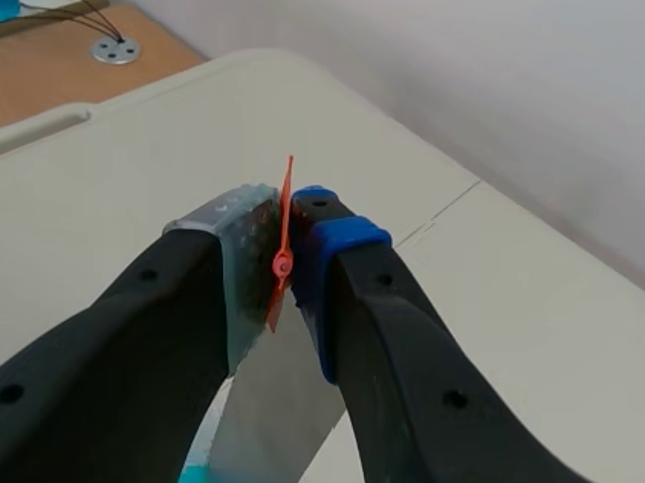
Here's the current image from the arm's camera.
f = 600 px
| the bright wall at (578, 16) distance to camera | 53.0 centimetres. |
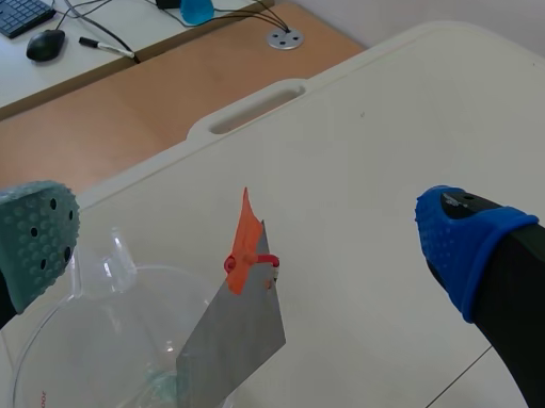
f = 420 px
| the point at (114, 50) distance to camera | 80.3 centimetres. |
